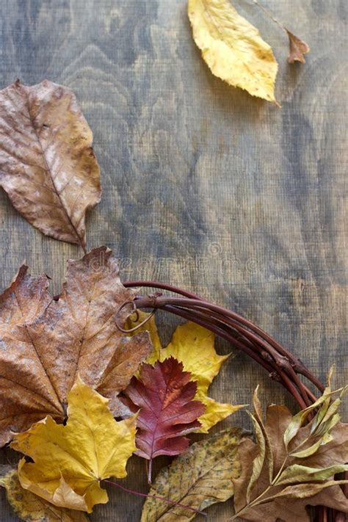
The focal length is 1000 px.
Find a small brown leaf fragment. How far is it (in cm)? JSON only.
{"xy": [296, 48], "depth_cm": 85.5}
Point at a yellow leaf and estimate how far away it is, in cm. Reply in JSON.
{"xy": [75, 451], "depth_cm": 76.5}
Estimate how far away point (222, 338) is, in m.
0.821
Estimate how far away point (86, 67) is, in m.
0.852
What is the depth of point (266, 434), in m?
0.784
